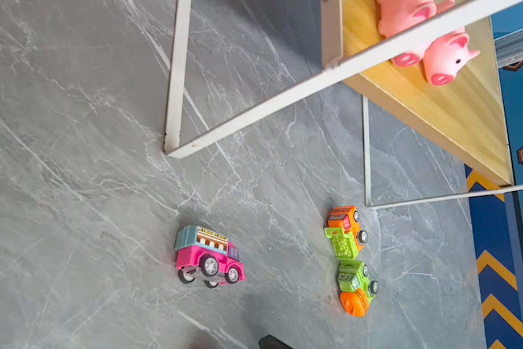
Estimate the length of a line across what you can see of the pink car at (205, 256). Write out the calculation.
Actual span ≈ 4.5 cm
Edge pixels: (177, 256), (238, 256)
Apparent span = 238 - 177 = 61 px
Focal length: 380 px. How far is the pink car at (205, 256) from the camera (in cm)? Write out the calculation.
Distance from the camera = focal length · actual span / apparent span = 380 · 4.5 / 61 = 28.0 cm
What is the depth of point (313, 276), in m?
0.388
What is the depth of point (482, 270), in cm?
80.1
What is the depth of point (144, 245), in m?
0.264
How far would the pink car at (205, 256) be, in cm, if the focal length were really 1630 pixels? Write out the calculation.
Distance from the camera = focal length · actual span / apparent span = 1630 · 4.5 / 61 = 120.2 cm
